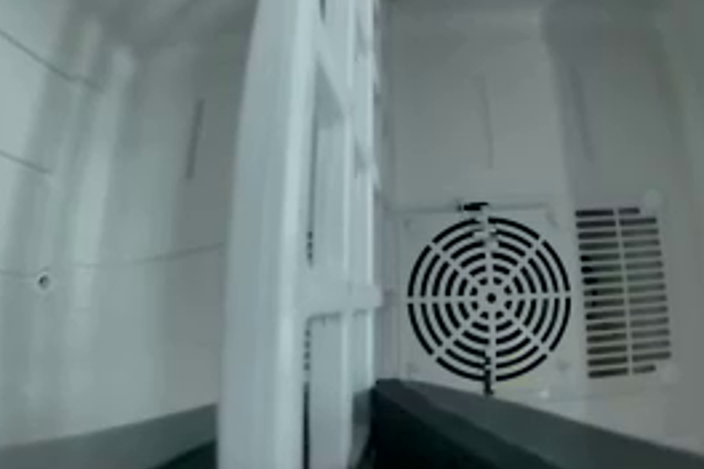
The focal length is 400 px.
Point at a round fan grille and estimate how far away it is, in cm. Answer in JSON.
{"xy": [486, 291], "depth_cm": 19.1}
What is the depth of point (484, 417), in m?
0.079
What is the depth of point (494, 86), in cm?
22.7
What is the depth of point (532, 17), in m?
0.232
